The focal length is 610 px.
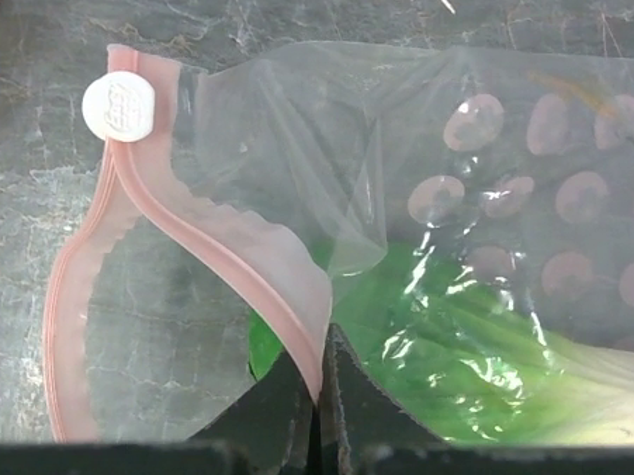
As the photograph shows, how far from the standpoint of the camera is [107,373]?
0.291m

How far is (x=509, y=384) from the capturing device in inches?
10.95

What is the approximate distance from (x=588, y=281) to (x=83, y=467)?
1.016 feet

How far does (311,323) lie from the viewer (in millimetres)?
129

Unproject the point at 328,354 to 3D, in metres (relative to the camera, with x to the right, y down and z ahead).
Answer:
(0.002, 0.023, 0.119)

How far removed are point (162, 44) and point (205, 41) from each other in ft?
0.066

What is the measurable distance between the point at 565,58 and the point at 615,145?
0.163ft

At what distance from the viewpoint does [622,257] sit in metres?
0.305

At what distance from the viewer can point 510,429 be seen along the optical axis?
0.898 feet

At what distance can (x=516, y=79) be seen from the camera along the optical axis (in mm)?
297

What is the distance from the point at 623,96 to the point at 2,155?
0.985 feet

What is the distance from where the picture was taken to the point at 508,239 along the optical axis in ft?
0.981

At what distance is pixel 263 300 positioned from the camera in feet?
0.415

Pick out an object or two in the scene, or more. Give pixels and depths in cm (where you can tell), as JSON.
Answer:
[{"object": "zip-top bag", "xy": [603, 111], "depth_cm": 30.0}, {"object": "zipper", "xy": [215, 228]}]

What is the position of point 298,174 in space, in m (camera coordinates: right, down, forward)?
(-0.009, -0.030, 0.296)
